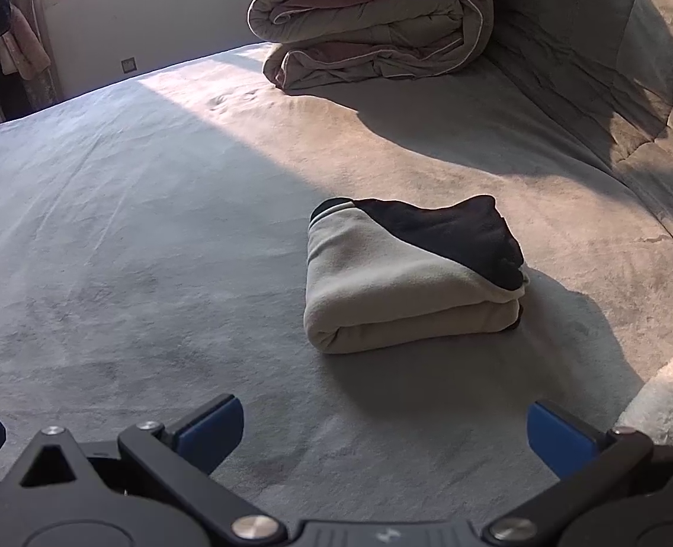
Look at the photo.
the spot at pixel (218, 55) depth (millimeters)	1271
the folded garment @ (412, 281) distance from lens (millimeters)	352
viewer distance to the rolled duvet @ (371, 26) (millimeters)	813
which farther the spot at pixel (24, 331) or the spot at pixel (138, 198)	spot at pixel (138, 198)
